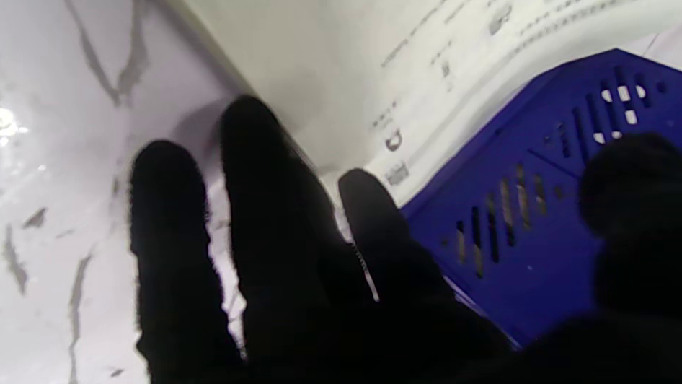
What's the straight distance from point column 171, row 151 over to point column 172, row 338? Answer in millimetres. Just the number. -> 44
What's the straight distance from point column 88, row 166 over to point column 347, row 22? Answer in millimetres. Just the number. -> 84
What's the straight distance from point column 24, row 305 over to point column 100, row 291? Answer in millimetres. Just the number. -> 18
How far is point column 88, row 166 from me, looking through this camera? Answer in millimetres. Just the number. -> 99
